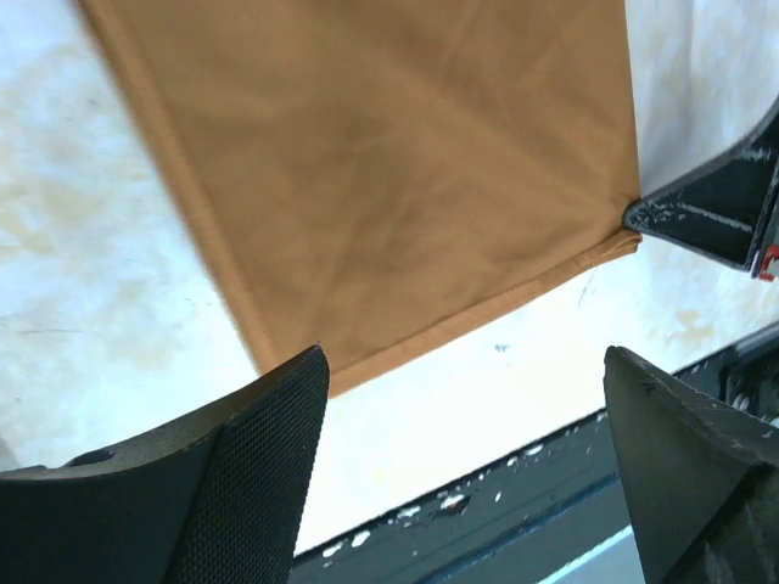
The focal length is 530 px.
Query: how far do the fingers have to go forward to get to the cloth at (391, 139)
(Unit: cm) No need to be exact.
Result: 14 cm
Query: What's the sideways correction so the jaws line up with the cloth? (Unit: cm) No need to be exact.
Result: left: 4 cm
